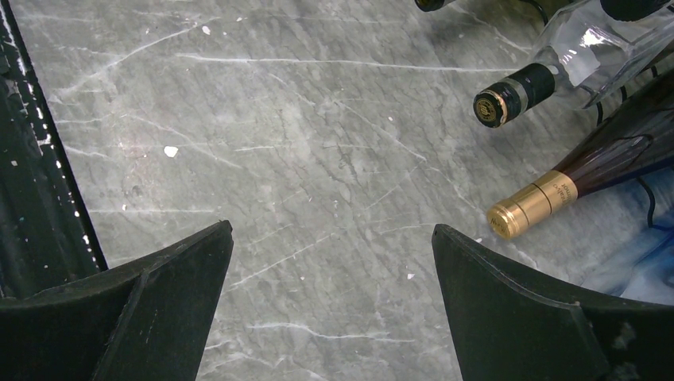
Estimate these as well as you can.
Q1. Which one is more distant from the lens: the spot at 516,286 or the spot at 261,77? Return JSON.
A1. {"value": "spot at 261,77"}

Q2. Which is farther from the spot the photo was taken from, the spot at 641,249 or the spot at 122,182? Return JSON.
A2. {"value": "spot at 641,249"}

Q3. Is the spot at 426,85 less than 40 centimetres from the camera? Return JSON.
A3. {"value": true}

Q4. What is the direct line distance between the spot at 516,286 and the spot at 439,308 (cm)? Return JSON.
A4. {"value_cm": 22.2}

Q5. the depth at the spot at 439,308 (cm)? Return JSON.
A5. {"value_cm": 28.6}

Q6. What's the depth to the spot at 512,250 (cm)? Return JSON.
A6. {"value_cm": 30.0}

